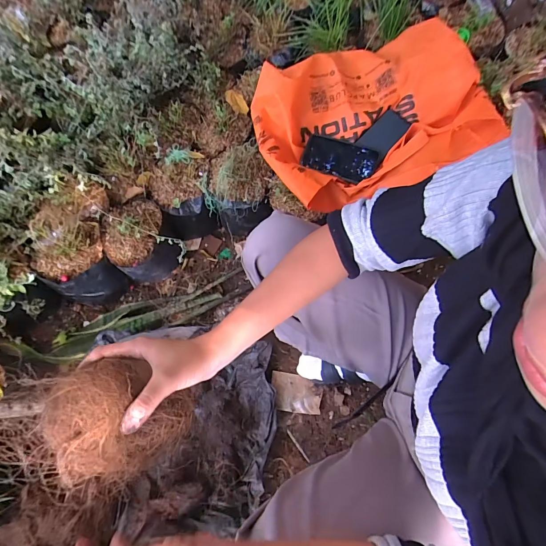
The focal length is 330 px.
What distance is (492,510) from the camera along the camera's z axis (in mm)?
208

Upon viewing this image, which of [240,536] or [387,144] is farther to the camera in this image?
[387,144]

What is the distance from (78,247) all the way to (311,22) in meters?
0.73

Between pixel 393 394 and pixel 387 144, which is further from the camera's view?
pixel 387 144

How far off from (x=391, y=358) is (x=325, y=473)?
6.98 inches

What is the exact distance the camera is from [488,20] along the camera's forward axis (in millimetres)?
706

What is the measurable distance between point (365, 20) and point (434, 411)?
843 millimetres

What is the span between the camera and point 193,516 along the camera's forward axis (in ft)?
2.08

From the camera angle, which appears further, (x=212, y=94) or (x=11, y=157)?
(x=212, y=94)

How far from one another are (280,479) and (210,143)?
739 millimetres

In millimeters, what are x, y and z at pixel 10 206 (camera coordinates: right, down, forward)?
(-545, -138, 693)

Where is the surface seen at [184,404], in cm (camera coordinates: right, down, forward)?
(-8.6, 12.8, 32.5)

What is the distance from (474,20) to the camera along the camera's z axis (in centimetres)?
70.6

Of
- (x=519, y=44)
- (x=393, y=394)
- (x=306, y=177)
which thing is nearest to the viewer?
(x=393, y=394)

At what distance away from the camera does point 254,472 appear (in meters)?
0.60

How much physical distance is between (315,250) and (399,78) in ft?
1.57

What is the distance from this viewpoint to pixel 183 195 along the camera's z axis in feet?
2.42

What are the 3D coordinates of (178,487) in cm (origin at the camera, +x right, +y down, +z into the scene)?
(-17.9, 40.4, 63.2)

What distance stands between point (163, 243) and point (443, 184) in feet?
1.91

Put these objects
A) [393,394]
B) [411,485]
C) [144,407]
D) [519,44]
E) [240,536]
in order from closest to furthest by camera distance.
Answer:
[144,407] → [240,536] → [411,485] → [393,394] → [519,44]

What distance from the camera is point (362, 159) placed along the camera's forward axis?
658mm

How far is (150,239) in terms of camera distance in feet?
2.34

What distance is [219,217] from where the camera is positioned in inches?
30.38
